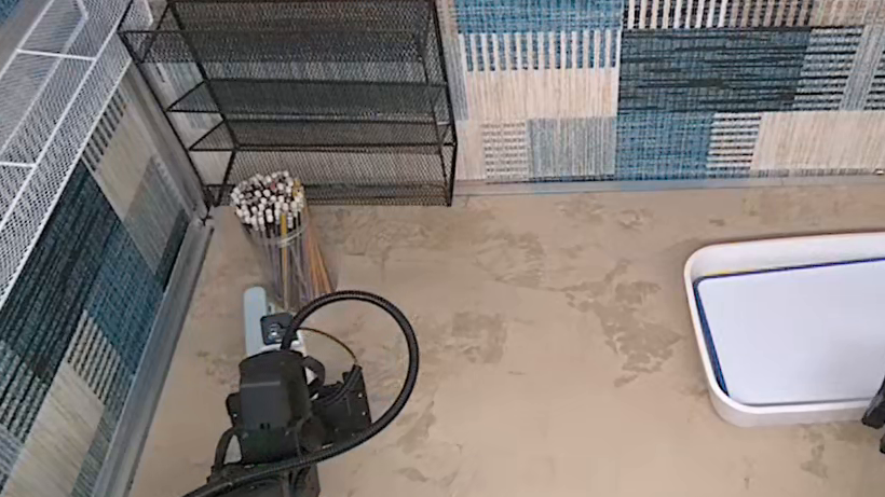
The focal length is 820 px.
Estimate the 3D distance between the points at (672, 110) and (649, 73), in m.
0.07
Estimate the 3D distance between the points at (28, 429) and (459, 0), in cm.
69.2
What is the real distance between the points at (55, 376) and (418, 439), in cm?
41.0
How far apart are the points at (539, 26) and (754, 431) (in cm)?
57.9
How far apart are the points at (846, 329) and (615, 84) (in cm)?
45.1
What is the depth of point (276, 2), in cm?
102.7
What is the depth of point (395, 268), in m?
1.14
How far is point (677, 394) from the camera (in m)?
1.02
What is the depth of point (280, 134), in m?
1.18
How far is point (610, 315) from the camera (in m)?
1.09
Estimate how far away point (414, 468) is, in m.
0.95
